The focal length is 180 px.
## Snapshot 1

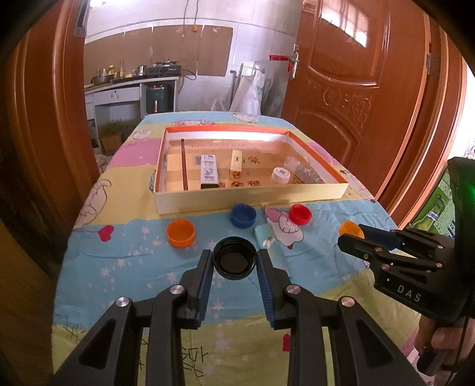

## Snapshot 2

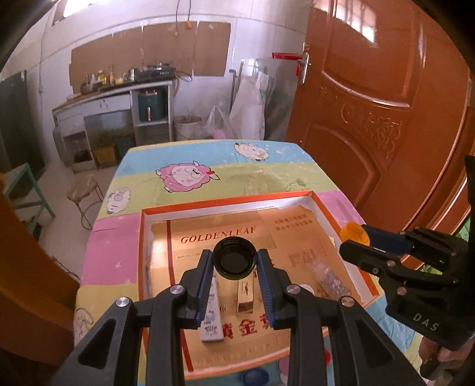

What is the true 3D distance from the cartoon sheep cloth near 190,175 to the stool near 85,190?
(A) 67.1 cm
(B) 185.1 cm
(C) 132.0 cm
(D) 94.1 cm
D
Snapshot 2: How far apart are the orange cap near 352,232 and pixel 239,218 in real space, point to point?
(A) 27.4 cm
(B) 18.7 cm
B
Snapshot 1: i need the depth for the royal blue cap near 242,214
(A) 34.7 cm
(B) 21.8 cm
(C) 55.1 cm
B
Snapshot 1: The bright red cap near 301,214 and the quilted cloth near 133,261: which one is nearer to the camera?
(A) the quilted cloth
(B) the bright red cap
A
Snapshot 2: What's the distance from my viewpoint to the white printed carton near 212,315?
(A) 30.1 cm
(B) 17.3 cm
B
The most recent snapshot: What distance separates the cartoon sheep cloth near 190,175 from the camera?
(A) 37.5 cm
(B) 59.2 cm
A
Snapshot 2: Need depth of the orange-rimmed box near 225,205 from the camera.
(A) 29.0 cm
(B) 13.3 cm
A
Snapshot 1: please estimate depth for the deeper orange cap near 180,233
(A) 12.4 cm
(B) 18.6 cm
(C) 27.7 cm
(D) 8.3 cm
B
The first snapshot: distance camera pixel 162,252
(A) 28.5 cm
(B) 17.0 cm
B
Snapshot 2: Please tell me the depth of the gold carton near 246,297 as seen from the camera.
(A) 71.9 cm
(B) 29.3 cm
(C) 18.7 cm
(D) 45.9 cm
C
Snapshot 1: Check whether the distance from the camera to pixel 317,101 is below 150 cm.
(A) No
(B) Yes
B
